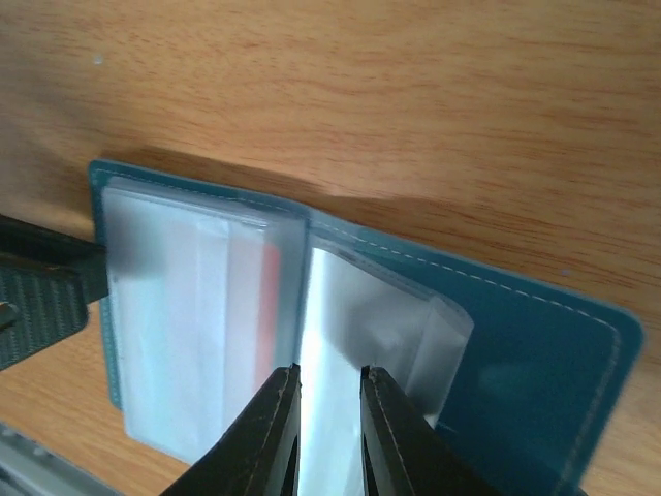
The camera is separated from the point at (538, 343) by 3.8 inches.
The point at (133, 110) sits 5.0 inches from the camera.
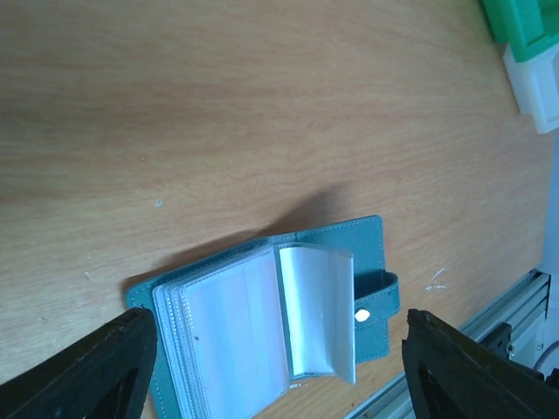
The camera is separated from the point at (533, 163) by 19.5 inches.
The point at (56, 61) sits 5.2 inches from the camera.
